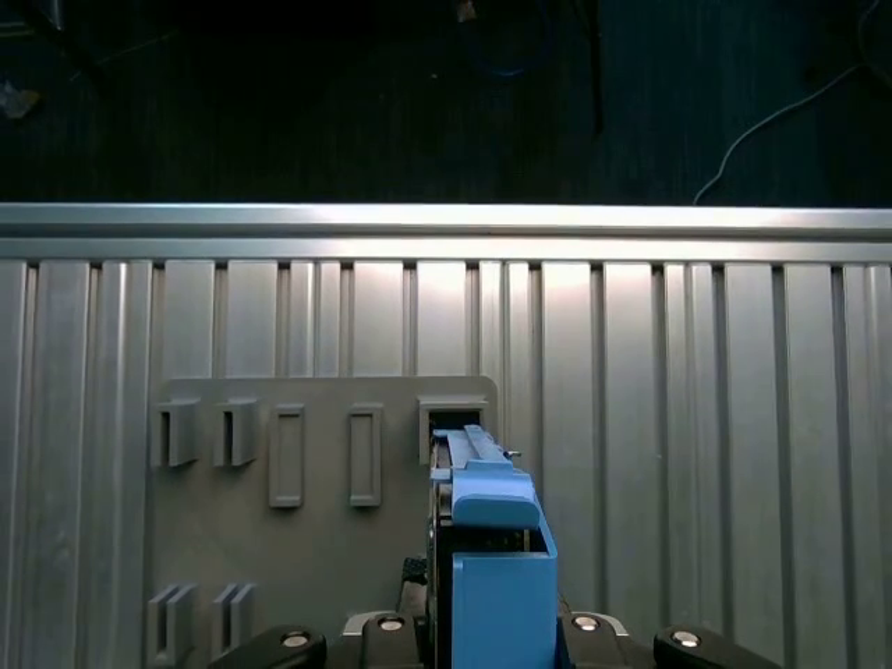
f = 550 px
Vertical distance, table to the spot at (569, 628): 233 millimetres
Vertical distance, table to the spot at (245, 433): 22 millimetres
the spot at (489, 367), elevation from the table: 0 millimetres
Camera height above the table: 345 millimetres
